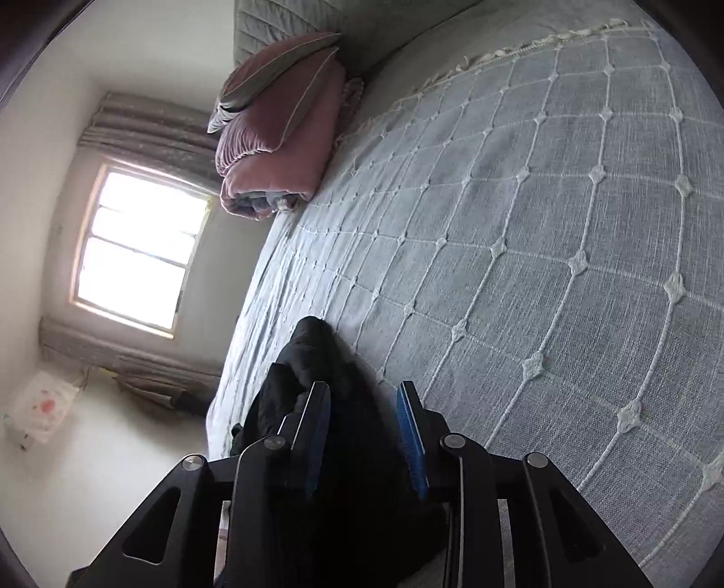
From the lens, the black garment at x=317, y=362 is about 302 millimeters away.
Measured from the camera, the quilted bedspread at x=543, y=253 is 157 millimeters away.
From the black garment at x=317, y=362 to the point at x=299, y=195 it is 697 millimeters.
